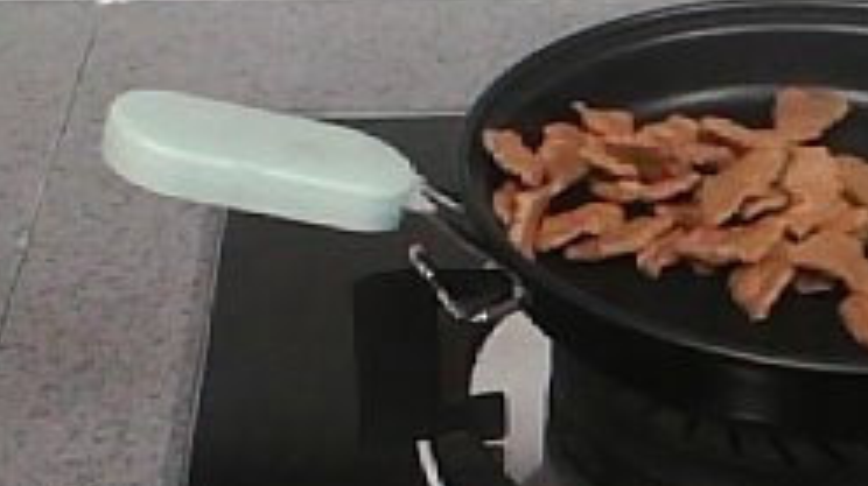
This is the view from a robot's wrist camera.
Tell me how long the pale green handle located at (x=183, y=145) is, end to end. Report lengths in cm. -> 6.4cm.
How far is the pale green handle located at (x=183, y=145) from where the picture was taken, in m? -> About 0.339m from the camera.
